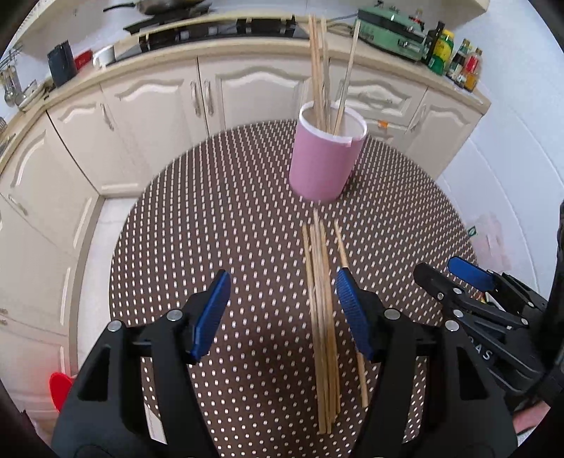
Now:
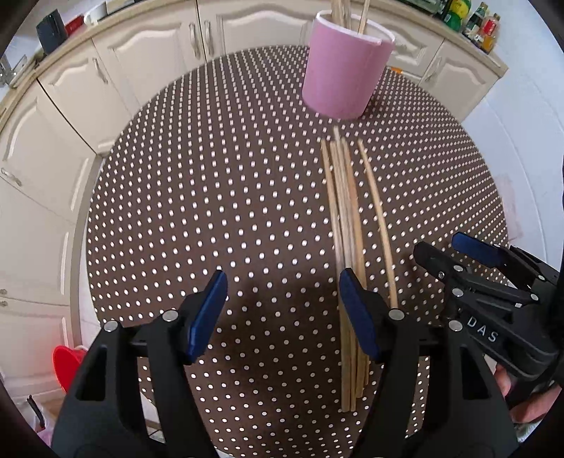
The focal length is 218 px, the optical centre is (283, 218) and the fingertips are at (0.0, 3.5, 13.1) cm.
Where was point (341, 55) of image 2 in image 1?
[319, 154]
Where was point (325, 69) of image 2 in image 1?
[306, 164]
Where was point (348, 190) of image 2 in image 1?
[322, 267]
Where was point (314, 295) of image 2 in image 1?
[295, 346]
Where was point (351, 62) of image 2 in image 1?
[327, 160]
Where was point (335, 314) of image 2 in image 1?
[311, 360]
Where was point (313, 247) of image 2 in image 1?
[294, 312]
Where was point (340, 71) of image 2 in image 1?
[318, 167]
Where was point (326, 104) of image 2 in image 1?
[308, 190]
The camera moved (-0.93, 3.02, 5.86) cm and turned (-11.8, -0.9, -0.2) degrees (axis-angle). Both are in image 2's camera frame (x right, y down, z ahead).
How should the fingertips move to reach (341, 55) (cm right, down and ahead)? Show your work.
Match in image 1: (319, 154)
Lens distortion: too large to triangulate
Estimated depth ≈ 14.7 cm
Right of the camera ≈ 5.2 cm
Down from the camera ≈ -14.3 cm
From the fingertips = (right, down, depth) - fingertips = (5.2, -14.3, 14.7) - (0.0, 3.5, 13.1) = (5.2, -17.8, 1.6) cm
Would the fingertips close on that exact spot? no
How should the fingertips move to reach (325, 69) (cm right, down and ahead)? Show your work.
Match in image 1: (306, 164)
Lens distortion: too large to triangulate
Estimated depth ≈ 17.0 cm
Right of the camera ≈ 4.1 cm
Down from the camera ≈ -14.3 cm
From the fingertips = (right, down, depth) - fingertips = (4.1, -14.3, 17.0) - (0.0, 3.5, 13.1) = (4.1, -17.8, 3.9) cm
Would the fingertips close on that exact spot? no
